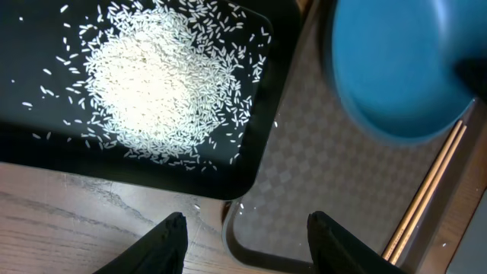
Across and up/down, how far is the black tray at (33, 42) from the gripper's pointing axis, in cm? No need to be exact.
17 centimetres left, 5 centimetres up
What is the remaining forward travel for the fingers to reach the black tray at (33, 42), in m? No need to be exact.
0.14 metres
